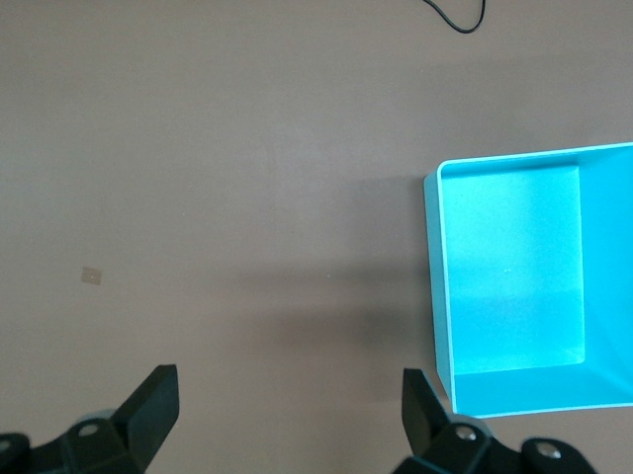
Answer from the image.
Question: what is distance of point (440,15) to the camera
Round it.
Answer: 53cm

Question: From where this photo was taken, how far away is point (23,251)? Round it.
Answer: 56cm

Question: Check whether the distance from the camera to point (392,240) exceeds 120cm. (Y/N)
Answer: N

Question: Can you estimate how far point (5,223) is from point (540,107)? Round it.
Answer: 79cm

